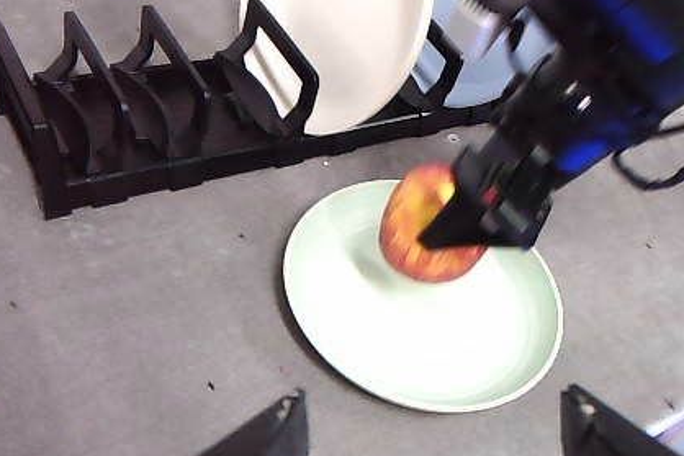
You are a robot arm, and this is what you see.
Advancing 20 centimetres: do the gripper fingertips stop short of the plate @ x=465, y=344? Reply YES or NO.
YES

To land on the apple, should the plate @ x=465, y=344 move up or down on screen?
Up

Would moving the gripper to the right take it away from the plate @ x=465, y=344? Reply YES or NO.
NO

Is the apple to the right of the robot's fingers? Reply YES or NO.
NO

